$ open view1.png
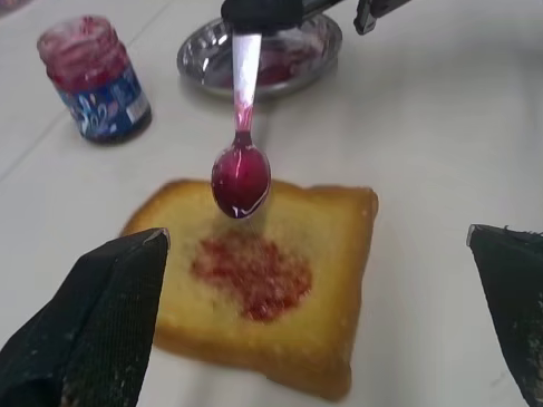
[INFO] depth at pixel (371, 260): 24.2 centimetres.
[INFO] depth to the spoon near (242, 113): 24.5 centimetres.
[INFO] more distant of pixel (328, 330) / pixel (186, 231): Pixel (186, 231).
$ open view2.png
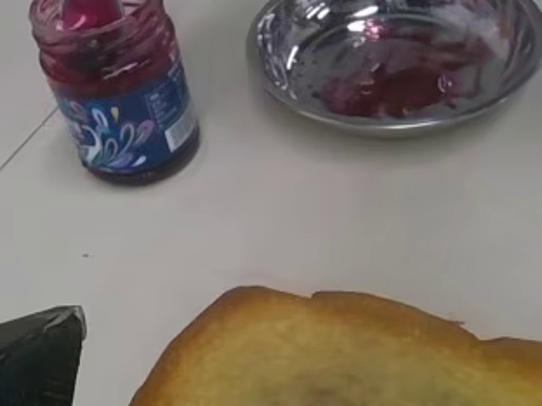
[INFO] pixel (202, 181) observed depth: 31.6 centimetres.
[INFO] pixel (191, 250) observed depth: 28.7 centimetres.
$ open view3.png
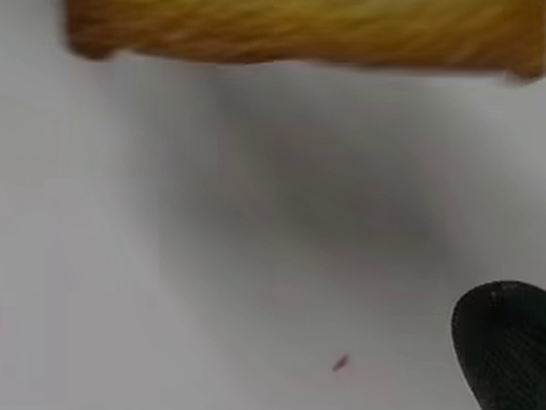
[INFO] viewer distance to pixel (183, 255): 24.5 centimetres.
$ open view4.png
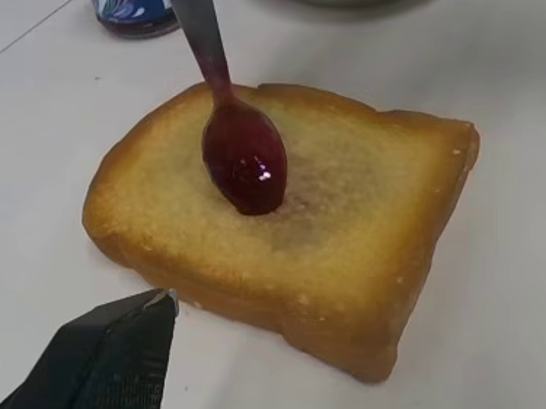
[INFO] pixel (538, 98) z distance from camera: 26.8 centimetres.
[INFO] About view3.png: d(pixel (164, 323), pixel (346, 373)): 6.1 centimetres.
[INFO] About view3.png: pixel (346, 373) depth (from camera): 22.8 centimetres.
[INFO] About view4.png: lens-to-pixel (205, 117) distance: 25.7 centimetres.
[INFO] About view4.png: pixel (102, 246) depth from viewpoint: 22.2 centimetres.
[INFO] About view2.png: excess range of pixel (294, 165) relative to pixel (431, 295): 5.7 centimetres.
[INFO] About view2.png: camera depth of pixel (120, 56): 27.3 centimetres.
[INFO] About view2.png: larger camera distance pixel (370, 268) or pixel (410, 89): Pixel (410, 89).
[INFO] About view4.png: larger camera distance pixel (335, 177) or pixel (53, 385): Pixel (335, 177).
